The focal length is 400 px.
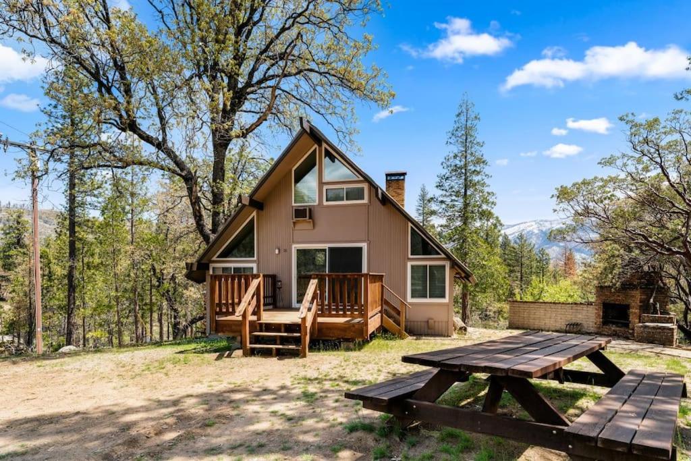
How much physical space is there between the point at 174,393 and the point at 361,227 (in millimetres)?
7256

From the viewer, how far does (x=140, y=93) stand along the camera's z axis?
12.6 meters

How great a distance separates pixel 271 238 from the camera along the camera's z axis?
1244cm

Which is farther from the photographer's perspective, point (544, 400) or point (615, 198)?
point (615, 198)

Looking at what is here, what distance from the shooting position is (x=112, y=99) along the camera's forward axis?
39.3 ft

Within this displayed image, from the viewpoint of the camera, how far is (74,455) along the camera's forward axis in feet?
12.4

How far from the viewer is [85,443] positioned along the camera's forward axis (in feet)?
13.5

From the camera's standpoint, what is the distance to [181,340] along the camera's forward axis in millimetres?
13070

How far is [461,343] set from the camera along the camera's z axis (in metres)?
10.1

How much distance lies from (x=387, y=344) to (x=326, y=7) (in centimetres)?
1159

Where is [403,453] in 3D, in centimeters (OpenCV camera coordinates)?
(51, 196, 350)

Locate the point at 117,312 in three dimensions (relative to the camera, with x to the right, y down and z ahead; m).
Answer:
(-14.58, 5.25, 25.39)

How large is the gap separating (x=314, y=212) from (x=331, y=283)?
338 cm

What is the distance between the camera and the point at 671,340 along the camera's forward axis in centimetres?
1182

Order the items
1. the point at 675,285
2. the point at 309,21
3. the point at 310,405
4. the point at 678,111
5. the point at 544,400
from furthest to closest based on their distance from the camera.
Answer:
the point at 675,285 → the point at 309,21 → the point at 678,111 → the point at 310,405 → the point at 544,400

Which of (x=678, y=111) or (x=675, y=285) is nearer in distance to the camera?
(x=678, y=111)

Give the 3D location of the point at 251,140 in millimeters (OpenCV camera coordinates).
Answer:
(-3764, -3588, 15906)

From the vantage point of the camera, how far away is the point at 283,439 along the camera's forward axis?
4008 millimetres

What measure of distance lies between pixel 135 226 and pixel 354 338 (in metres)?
19.9

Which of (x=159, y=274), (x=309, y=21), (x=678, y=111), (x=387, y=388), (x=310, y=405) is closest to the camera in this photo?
(x=387, y=388)

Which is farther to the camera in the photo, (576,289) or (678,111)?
(576,289)

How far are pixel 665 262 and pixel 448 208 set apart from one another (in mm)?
10323

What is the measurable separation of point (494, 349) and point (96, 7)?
1453 centimetres
